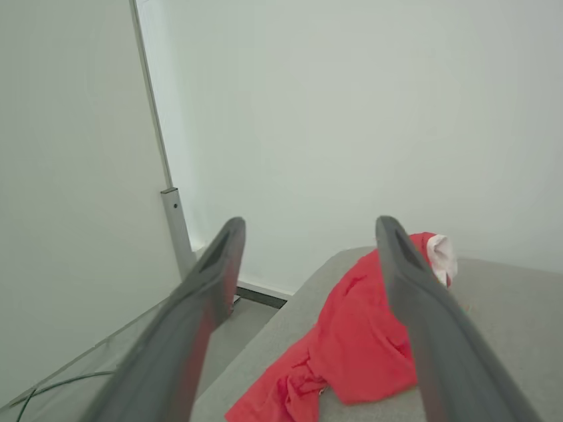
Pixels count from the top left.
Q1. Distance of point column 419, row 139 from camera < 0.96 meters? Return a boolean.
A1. true

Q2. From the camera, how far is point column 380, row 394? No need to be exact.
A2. 0.27 meters

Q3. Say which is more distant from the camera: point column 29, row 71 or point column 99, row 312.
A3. point column 99, row 312

